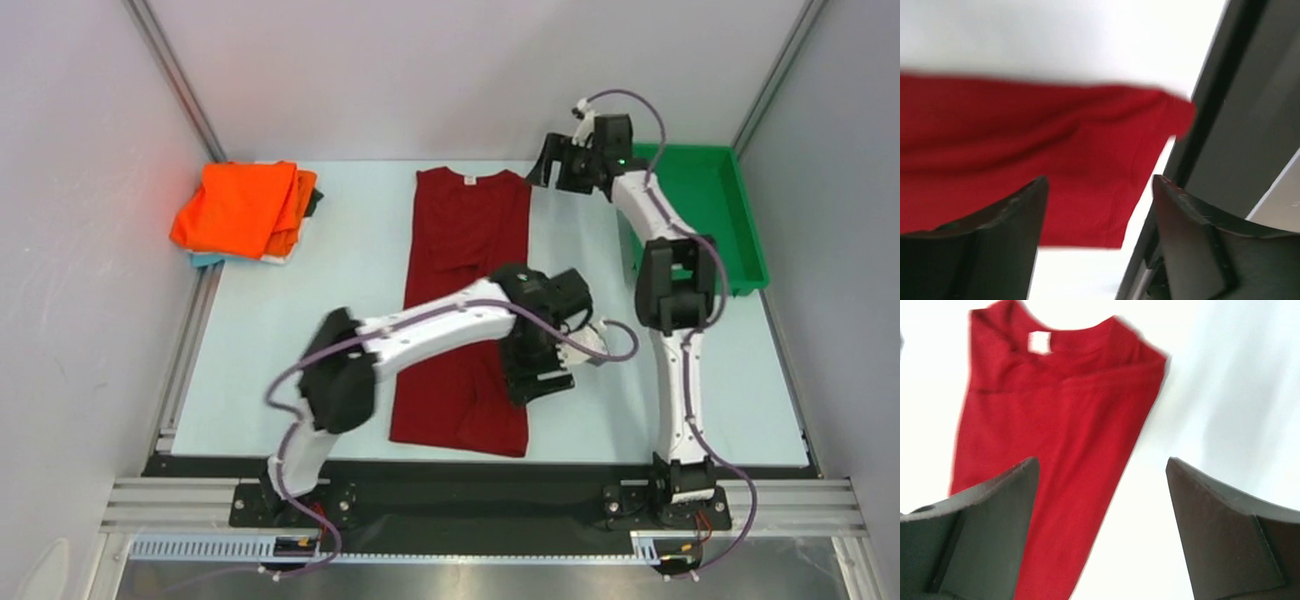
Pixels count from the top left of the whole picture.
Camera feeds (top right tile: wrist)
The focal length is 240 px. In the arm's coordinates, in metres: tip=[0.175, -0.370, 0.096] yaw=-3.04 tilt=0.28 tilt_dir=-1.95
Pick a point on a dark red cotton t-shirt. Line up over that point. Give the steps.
Dark red cotton t-shirt: at (1025, 143)
Where the gripper would land: (1088, 115)
Gap right in the picture ~ -0.060 m
Gap up in the picture ~ -0.025 m
Picture right, in the arm's axes = (cos(yaw), sin(yaw)) = (cos(-3.04), sin(-3.04)) = (-0.995, -0.101)
Picture up, in the arm's axes = (-sin(yaw), cos(yaw)) = (0.101, -0.995)
Move = gap right * picture right + gap up * picture up = -0.060 * (-0.995, -0.101) + (-0.025) * (0.101, -0.995) = (0.057, 0.031) m
Goal = tip + move = (0.175, -0.370) + (0.057, 0.031) = (0.232, -0.339) m
Distance to move = sqrt(0.057**2 + 0.031**2) = 0.065 m
Already lined up (within 0.02 m)? 0.065 >= 0.02, so no
